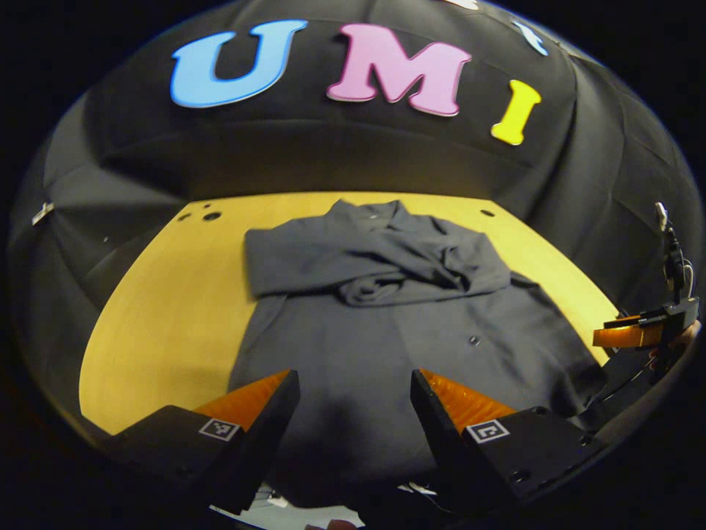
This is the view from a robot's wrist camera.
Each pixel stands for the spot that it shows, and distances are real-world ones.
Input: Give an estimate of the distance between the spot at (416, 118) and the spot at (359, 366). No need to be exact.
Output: Somewhere around 65 centimeters.
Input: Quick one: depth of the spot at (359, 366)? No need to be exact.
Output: Its depth is about 24 centimeters.
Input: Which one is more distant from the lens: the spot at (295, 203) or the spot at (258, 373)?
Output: It would be the spot at (295, 203).
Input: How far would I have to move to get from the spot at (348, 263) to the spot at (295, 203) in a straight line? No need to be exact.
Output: I'd say 37 centimeters.
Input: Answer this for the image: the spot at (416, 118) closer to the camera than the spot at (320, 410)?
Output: Nope
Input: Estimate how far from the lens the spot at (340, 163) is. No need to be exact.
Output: The depth is 61 centimeters.
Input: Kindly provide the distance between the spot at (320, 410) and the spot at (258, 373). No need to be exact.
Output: It comes to 8 centimeters.
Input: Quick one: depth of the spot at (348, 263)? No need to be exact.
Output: About 34 centimeters.
